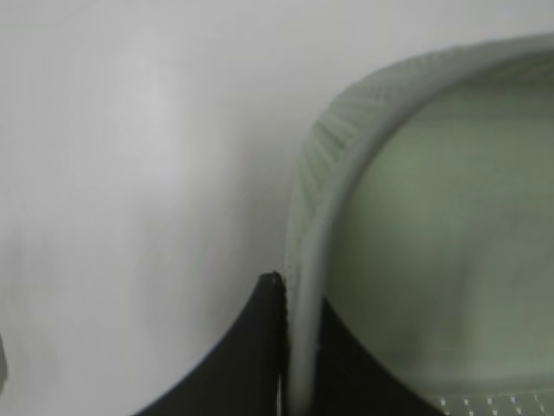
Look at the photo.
> camera to point (402, 271) distance pls
(in cm)
Close to 16.7 cm.
> camera to point (226, 161) distance pls
(in cm)
Close to 22.2 cm.
> camera to point (93, 289) distance pls
(in cm)
Close to 22.3 cm.
> camera to point (213, 152) distance pls
(in cm)
Close to 22.1 cm.
> camera to point (363, 193) distance pls
(in cm)
Close to 16.2 cm.
> camera to point (404, 256) distance pls
(in cm)
Close to 16.6 cm.
> What depth does the camera see point (405, 128) at in cm?
The depth is 16.1 cm.
